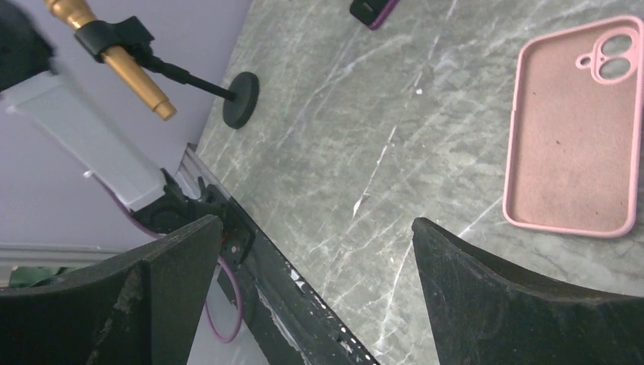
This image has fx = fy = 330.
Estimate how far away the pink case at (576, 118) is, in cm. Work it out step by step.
Physical size ≈ 15.3 cm
Edges: (567, 232), (584, 25)
Size in pixels = √((584 − 567)² + (232 − 25)²) = 208 px
Depth = focal length × physical size / size in pixels = 330 × 15.3 / 208 = 24.3 cm
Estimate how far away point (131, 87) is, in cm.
47.5
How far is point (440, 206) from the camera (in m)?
0.30
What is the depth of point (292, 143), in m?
0.49
